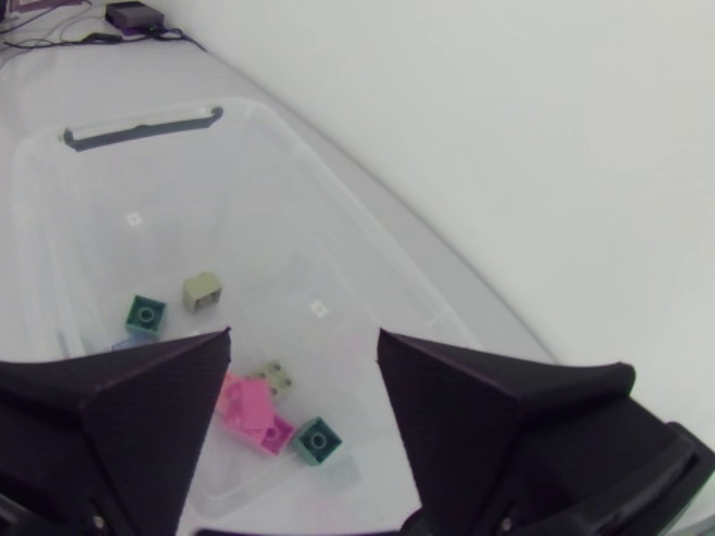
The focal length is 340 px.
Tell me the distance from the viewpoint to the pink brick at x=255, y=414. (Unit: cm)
It's roughly 23.7 centimetres from the lens.
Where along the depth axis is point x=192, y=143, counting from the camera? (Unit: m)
It's about 0.220 metres away.
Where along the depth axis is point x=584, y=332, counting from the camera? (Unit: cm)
I'd estimate 45.8 centimetres.
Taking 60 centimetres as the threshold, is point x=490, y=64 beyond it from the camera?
No
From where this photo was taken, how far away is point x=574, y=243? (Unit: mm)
Around 419 millimetres.
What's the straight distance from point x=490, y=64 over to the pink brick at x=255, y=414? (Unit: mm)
They're about 484 millimetres apart.
